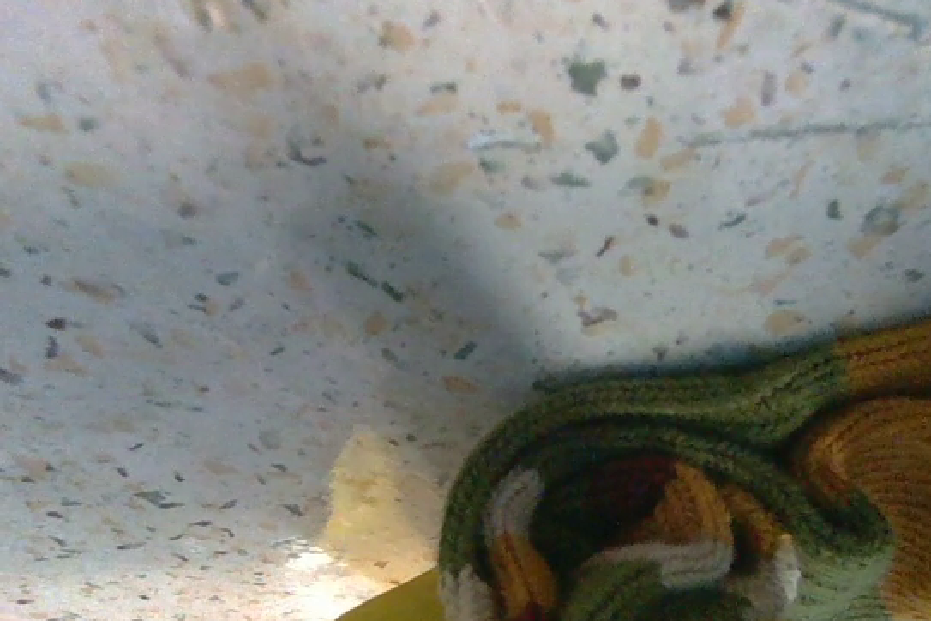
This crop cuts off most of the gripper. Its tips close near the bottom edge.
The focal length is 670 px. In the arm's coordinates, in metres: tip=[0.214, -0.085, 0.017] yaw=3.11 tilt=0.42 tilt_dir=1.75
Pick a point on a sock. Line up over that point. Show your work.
Sock: pixel (686, 520)
Going straight down, the gripper lands at: (551, 515)
Error right in the image ≈ 0.013 m
Error up in the image ≈ 0.025 m
Image right, in the arm's axes = (cos(yaw), sin(yaw)) = (cos(3.11), sin(3.11)) = (-1.000, 0.032)
Image up, in the arm's axes = (-sin(yaw), cos(yaw)) = (-0.032, -1.000)
Move = error right × image right + error up × image up = 0.013 × (-1.000, 0.032) + 0.025 × (-0.032, -1.000) = (-0.014, -0.025) m
Goal = tip + move = (0.214, -0.085) + (-0.014, -0.025) = (0.200, -0.110) m
Length of the move = √((-0.014)² + (-0.025)²) = 0.029 m
Lined up to begin with (within 0.02 m)? 0.029 ≥ 0.02, so no
